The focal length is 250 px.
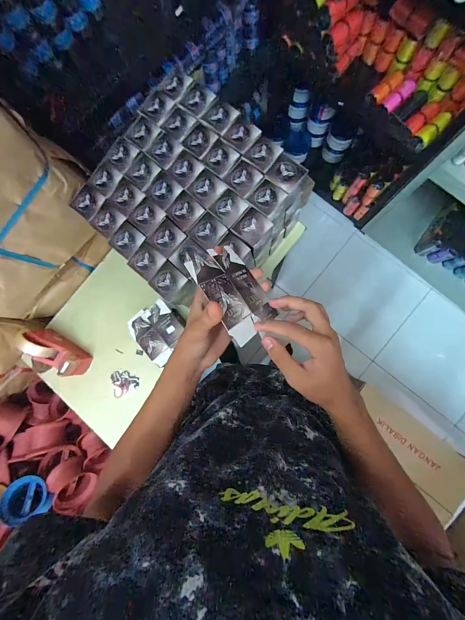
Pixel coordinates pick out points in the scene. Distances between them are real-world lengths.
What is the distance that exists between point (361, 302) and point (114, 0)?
4.721 ft

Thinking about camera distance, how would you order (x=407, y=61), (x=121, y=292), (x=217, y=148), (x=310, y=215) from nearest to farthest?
(x=217, y=148) → (x=121, y=292) → (x=407, y=61) → (x=310, y=215)

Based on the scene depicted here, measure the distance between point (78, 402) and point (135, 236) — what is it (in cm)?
49.7

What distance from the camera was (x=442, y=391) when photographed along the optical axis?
1.625 m

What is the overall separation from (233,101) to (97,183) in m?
0.901

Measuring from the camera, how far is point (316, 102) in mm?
1188

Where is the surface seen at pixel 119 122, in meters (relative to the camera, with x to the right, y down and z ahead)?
(-0.294, -0.489, 0.641)

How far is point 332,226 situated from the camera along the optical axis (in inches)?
58.07

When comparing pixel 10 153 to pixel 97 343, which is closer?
pixel 10 153

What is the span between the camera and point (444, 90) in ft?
2.573

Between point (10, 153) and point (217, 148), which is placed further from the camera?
point (217, 148)

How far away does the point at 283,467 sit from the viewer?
250 mm

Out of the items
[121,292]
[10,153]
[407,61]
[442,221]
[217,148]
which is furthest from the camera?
[442,221]

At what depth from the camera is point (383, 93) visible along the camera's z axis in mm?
806

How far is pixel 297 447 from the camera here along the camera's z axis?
0.291m

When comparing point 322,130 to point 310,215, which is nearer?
point 322,130

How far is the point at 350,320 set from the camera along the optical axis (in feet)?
4.544

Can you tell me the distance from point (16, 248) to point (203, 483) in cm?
54.4

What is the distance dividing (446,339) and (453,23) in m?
1.492

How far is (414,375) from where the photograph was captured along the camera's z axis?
1777 mm

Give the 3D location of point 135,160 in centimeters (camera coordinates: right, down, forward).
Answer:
(-19.8, -30.4, 49.9)

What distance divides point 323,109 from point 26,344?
1.543 meters

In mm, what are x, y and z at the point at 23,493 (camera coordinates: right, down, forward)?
(-602, 527, 708)
